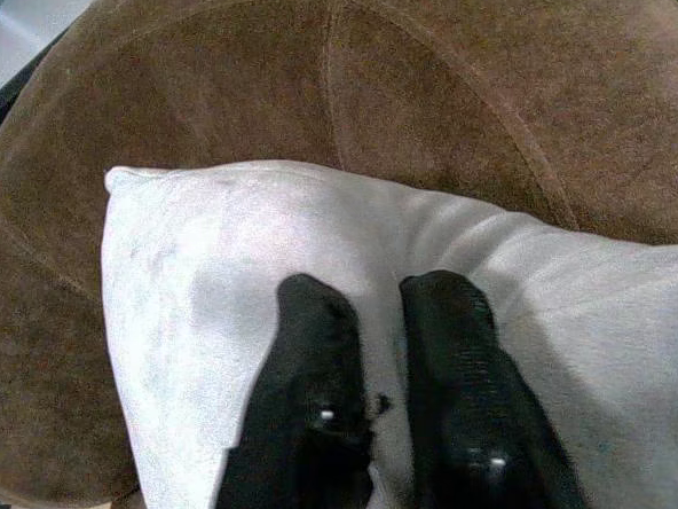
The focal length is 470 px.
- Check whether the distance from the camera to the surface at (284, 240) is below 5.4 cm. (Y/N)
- N
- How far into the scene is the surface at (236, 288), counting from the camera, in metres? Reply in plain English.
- The surface at (236, 288) sits 0.118 m from the camera.
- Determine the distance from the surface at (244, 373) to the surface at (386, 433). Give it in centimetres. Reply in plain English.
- As the crow flies, the surface at (244, 373) to the surface at (386, 433) is 5.0 cm.
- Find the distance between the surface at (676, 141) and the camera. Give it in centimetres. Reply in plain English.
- Relative to the camera, the surface at (676, 141) sits at a depth of 17.0 cm.
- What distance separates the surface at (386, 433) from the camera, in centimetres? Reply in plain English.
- The estimated depth of the surface at (386, 433) from the camera is 6.9 cm.
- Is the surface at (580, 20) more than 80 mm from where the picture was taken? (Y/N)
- Y
